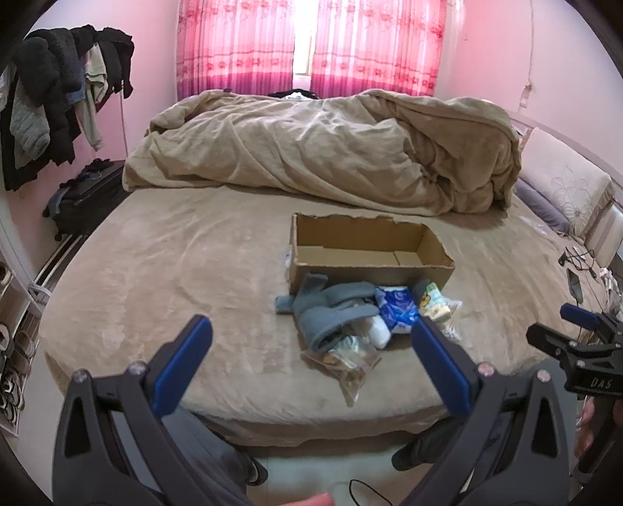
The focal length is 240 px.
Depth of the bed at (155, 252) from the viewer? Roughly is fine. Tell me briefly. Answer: Estimated at 15 inches.
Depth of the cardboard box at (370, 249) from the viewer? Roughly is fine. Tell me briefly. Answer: Estimated at 17 inches.
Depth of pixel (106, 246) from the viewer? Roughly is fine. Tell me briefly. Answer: Estimated at 15 inches.
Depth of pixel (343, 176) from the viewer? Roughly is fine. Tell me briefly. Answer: Estimated at 21 inches.
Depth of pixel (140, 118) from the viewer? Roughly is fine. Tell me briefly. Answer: Estimated at 62 inches.
